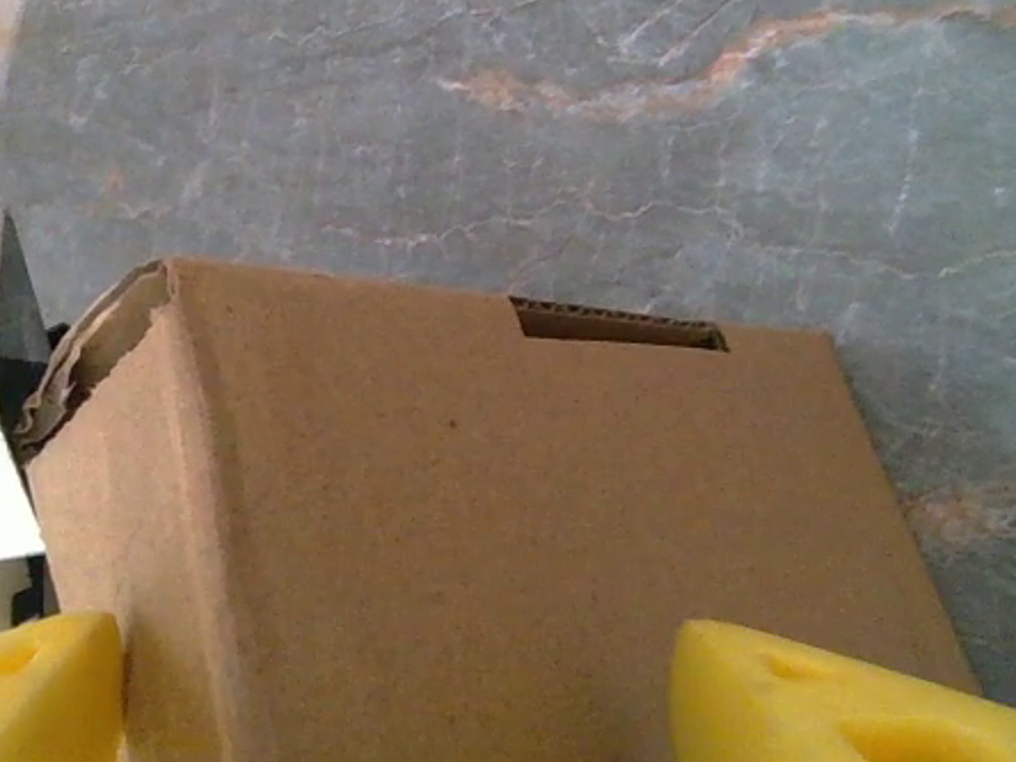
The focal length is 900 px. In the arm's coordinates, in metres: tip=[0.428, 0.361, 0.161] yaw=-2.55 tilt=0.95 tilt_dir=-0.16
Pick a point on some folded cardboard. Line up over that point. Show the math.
Folded cardboard: pixel (483, 538)
Going straight down, the gripper lands at: (404, 660)
Error right in the picture ≈ 0.001 m
Error up in the picture ≈ 0.012 m
Picture right, in the arm's axes = (cos(yaw), sin(yaw)) = (cos(-2.55), sin(-2.55)) = (-0.830, -0.558)
Picture up, in the arm's axes = (-sin(yaw), cos(yaw)) = (0.558, -0.830)
Move = error right · picture right + error up · picture up = 0.001 · (-0.830, -0.558) + 0.012 · (0.558, -0.830) = (0.006, -0.011) m
New position = tip + move = (0.428, 0.361) + (0.006, -0.011) = (0.434, 0.350) m
Distance to move = √(0.006² + (-0.011)²) = 0.013 m
Lined up before the move (within 0.02 m)? 0.013 < 0.02, so yes
